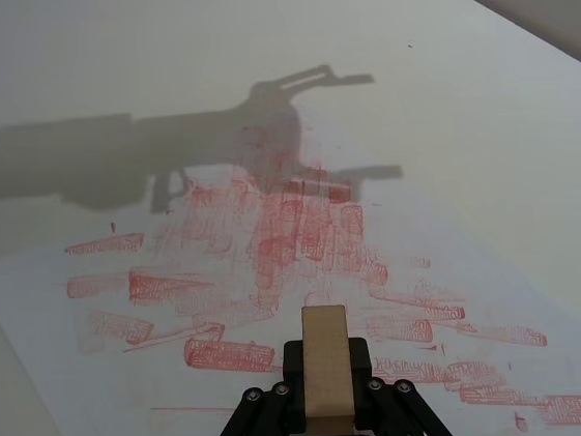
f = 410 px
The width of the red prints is 0.013 metres.
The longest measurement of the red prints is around 0.042 metres.
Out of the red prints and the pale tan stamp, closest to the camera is the pale tan stamp.
